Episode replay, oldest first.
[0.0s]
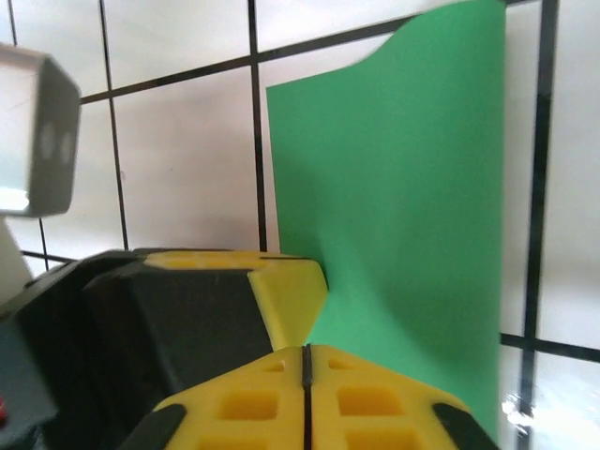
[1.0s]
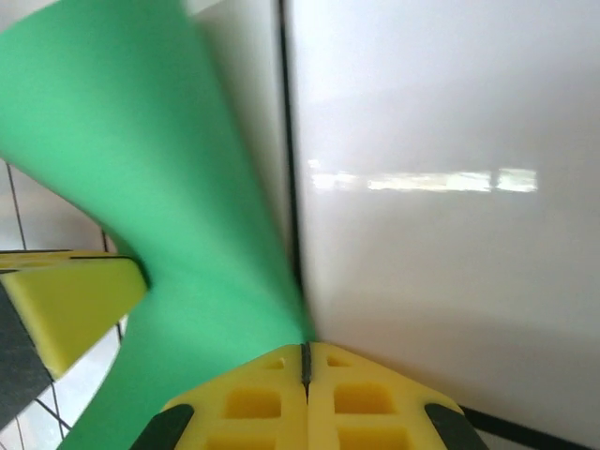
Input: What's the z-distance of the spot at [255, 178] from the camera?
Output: around 9 centimetres
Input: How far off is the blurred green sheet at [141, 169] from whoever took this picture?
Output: around 9 centimetres
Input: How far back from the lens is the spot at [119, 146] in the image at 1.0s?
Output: around 9 centimetres
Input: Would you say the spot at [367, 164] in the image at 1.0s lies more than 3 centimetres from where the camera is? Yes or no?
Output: yes
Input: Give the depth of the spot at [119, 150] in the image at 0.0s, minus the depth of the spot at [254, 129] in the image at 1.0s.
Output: 11 centimetres
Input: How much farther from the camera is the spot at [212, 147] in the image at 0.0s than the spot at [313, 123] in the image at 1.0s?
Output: 9 centimetres
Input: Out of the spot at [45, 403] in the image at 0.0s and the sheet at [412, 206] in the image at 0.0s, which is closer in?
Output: the spot at [45, 403] in the image at 0.0s
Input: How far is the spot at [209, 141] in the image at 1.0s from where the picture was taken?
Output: around 9 centimetres
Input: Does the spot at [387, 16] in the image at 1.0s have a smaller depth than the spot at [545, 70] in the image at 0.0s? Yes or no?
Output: yes
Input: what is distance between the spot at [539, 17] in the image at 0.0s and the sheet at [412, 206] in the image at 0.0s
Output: around 6 centimetres
